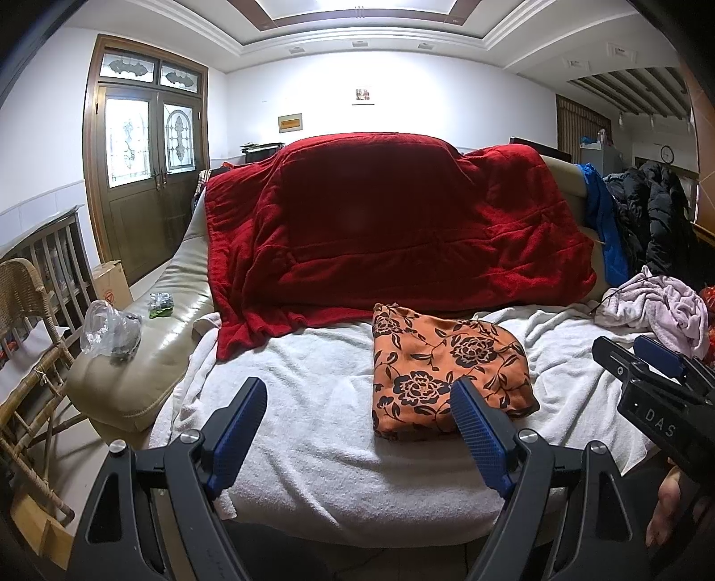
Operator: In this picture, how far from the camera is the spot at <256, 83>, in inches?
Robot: Approximately 120.7 inches
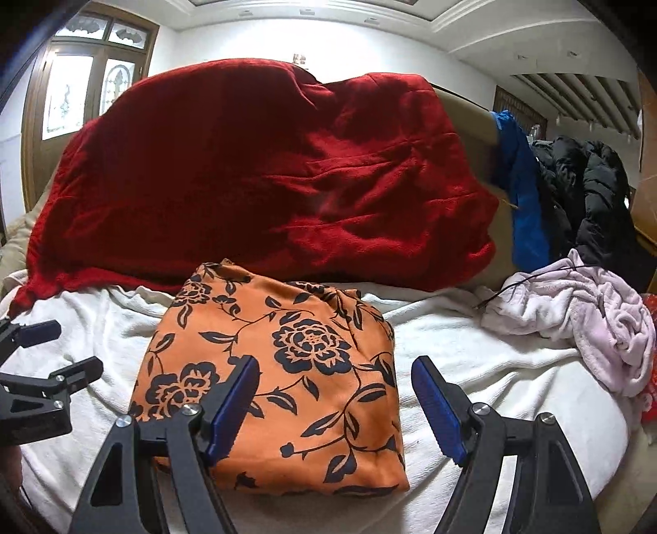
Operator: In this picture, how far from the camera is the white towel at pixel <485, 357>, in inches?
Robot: Approximately 12.7 inches
